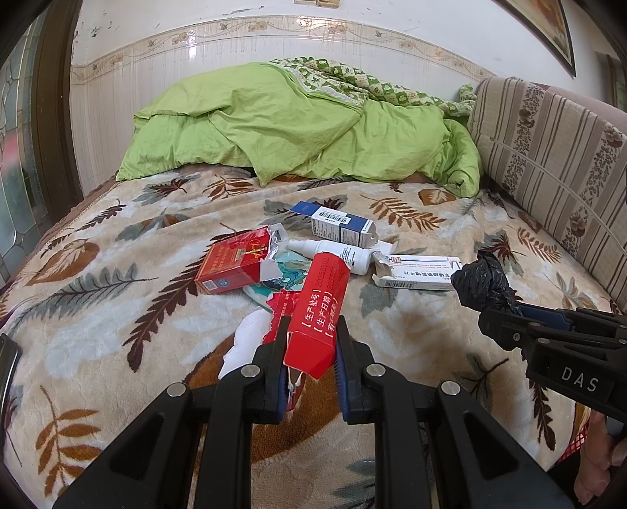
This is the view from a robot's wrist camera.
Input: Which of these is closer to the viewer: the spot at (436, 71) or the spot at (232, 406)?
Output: spot at (232, 406)
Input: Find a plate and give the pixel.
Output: No plate in this image.
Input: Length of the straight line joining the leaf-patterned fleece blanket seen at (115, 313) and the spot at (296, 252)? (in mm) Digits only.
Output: 224
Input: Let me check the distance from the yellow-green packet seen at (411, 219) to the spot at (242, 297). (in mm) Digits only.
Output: Not in this picture.
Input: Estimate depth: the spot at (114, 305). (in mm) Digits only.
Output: 191
